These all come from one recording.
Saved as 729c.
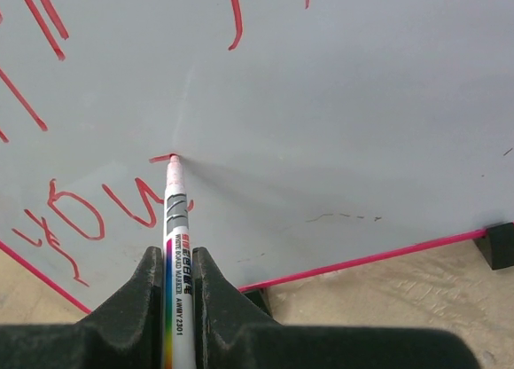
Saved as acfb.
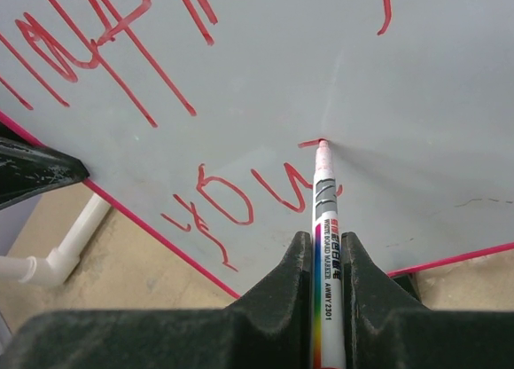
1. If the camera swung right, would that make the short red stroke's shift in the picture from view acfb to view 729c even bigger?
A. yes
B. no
A. yes
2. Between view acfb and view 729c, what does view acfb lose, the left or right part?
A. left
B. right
B. right
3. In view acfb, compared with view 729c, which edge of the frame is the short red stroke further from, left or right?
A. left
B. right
A. left
